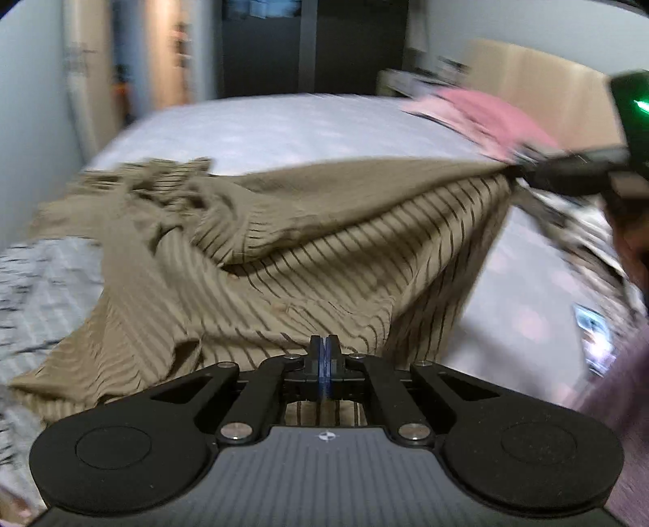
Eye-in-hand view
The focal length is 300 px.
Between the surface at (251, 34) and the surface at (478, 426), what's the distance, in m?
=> 2.639 m.
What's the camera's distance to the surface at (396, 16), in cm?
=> 179.9 cm.
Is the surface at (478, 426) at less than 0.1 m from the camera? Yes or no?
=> Yes.
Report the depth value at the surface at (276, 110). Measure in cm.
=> 109.8 cm.
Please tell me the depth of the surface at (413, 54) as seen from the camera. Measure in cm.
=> 182.9 cm.
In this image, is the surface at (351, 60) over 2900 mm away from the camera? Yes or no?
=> No.
